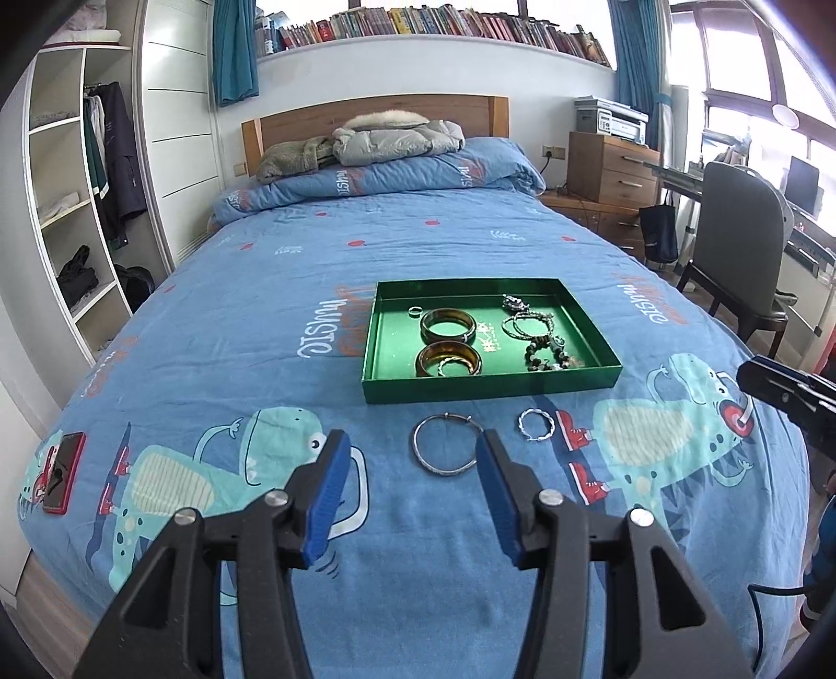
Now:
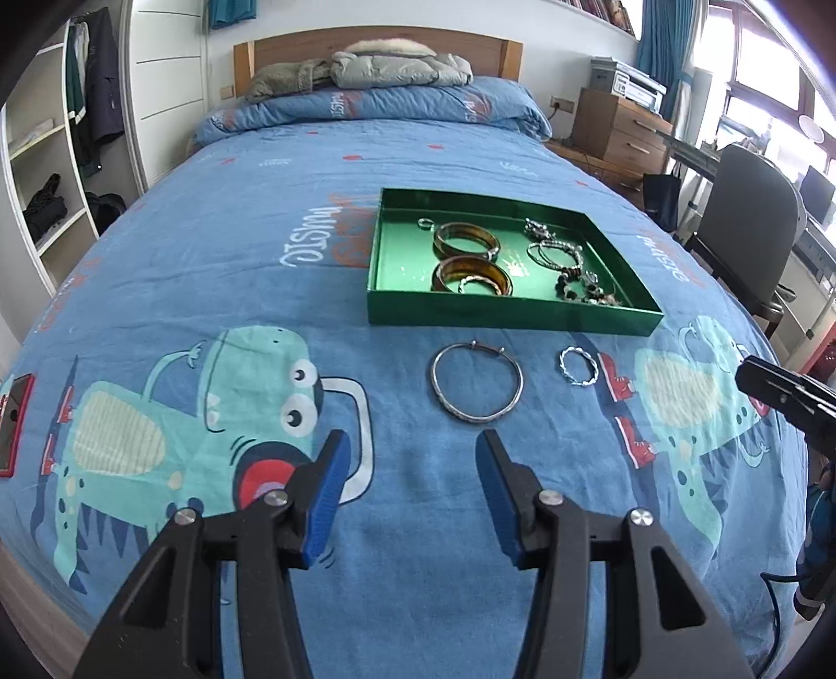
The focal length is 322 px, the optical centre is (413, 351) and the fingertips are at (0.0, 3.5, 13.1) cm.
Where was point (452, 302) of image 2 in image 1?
[429, 384]
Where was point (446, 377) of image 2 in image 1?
[424, 442]
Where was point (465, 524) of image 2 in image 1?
[433, 548]
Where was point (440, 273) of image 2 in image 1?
[422, 359]
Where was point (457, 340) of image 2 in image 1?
[434, 413]
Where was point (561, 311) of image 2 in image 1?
[524, 379]
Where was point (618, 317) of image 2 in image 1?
[579, 377]
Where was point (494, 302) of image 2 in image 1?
[464, 380]
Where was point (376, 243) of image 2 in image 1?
[372, 334]
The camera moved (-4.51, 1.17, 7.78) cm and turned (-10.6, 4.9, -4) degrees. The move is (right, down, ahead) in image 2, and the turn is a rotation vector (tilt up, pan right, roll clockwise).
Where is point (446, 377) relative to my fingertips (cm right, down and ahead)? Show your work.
In image 1: (424, 442)
Lens distortion: small
Corrected for the turn = (424, 442) rotated by (10.6, -4.9, 4) degrees = (392, 380)
Parallax in x = 392 − 446 = -54 px
Pixels from centre = 392 − 413 = -21 px
Depth = (focal length × move right − pixels from centre × move ahead) / parallax = (322 × (-4.51) − (-21) × 7.78) / (-54) = (-1452.22 − (-163.38)) / (-54) = -1288.84 / (-54) = 23.9 cm
Right of the camera = (x − centre x) × depth / focal length = (446 − 413) × 23.9 / 322 = 2.4 cm
Down from the camera = (y − centre y) × depth / focal length = (377 − 351) × 23.9 / 322 = 1.9 cm
From the fingertips = (right, down, depth) − fingertips = (2.4, 1.9, 23.9) − (0.0, 3.5, 13.1) = (2.4, -1.6, 10.8) cm
Would closing now pinch that exact spot? no
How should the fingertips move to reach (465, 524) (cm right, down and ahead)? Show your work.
In image 1: (433, 548)
Lens distortion: noticeable, but triangulation still works here
Corrected for the turn = (433, 548) rotated by (10.6, -4.9, 4) degrees = (394, 474)
Parallax in x = 394 − 465 = -71 px
Pixels from centre = 394 − 413 = -19 px
Depth = (focal length × move right − pixels from centre × move ahead) / parallax = (322 × (-4.51) − (-19) × 7.78) / (-71) = (-1452.22 − (-147.82)) / (-71) = -1304.4 / (-71) = 18.4 cm
Right of the camera ≈ 3.3 cm
Down from the camera ≈ 11.1 cm
From the fingertips = (right, down, depth) − fingertips = (3.3, 11.1, 18.4) − (0.0, 3.5, 13.1) = (3.3, 7.6, 5.3) cm
Would closing now pinch that exact spot? no
